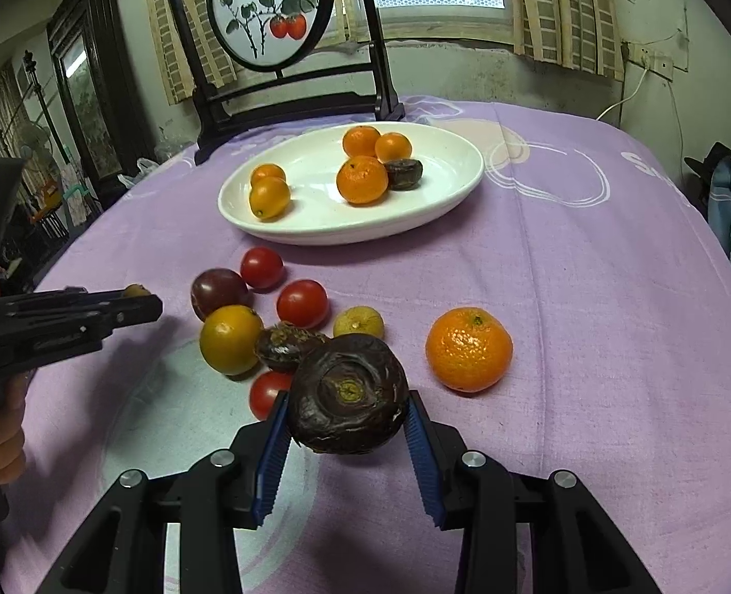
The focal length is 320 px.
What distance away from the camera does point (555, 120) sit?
0.383 m

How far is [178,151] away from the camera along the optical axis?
4.089 feet

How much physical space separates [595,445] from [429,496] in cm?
10.5

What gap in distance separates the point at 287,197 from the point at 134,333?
0.580ft

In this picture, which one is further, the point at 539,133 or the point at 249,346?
the point at 539,133

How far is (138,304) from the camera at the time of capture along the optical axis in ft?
0.530

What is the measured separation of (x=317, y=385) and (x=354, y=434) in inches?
0.83

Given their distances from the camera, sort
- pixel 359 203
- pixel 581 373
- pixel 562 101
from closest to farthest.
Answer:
1. pixel 581 373
2. pixel 359 203
3. pixel 562 101

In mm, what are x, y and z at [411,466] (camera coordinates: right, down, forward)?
(21, 75, 126)

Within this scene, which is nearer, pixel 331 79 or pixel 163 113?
pixel 331 79

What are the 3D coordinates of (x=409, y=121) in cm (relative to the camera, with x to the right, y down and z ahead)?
(6.9, -26.8, 43.0)

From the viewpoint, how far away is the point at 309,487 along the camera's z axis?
12.5 cm

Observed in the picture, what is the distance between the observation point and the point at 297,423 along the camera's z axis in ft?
0.328

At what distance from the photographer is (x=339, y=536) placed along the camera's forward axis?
0.352ft

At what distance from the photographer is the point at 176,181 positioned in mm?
428

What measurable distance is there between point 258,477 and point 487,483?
57mm

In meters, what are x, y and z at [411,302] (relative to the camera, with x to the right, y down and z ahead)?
(0.028, 0.003, 0.194)

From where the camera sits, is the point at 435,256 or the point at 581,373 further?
the point at 435,256

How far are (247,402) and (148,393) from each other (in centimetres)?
8.0

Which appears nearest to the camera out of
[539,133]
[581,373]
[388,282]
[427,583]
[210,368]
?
[427,583]

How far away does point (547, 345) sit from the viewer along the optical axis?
0.156 metres

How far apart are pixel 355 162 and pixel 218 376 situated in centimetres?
19.6

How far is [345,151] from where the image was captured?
0.342 m
